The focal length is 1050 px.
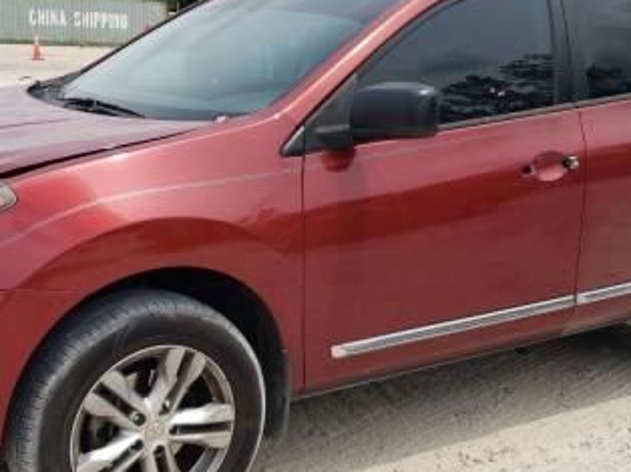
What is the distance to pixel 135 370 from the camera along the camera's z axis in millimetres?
2957

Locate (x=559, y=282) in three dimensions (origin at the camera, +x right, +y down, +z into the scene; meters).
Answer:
(0.89, 0.17, 3.86)

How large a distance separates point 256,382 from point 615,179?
1.65 metres

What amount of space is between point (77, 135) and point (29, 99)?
900mm

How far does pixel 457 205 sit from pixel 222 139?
856mm

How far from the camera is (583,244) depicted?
12.7ft

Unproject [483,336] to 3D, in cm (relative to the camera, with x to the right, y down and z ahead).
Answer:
(59, 35, 371)

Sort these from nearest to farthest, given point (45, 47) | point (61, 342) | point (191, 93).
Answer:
1. point (61, 342)
2. point (191, 93)
3. point (45, 47)

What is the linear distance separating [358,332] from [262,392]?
40 centimetres

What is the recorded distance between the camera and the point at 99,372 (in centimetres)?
284

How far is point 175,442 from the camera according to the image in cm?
303

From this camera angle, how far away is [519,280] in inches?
147

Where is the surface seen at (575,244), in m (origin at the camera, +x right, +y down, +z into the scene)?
(0.95, 0.03, 3.85)

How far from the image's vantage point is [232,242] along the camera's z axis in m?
3.03

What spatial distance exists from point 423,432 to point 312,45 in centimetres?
153

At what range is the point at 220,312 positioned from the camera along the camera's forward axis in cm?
323

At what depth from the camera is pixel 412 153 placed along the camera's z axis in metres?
3.41

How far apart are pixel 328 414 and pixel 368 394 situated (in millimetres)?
275

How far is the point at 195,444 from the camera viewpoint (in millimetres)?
3101

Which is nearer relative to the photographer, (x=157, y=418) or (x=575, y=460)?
(x=157, y=418)

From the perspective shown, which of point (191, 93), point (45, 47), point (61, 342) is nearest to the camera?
point (61, 342)

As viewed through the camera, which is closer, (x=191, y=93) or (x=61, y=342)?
(x=61, y=342)

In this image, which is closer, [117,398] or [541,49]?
[117,398]
